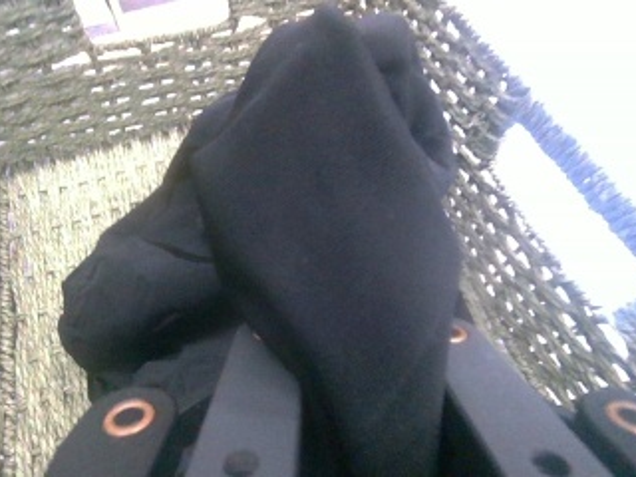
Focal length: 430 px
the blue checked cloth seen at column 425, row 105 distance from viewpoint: not in the image
closest to lens, the cloth seen at column 336, row 247 or the surface at column 86, row 32: the cloth seen at column 336, row 247
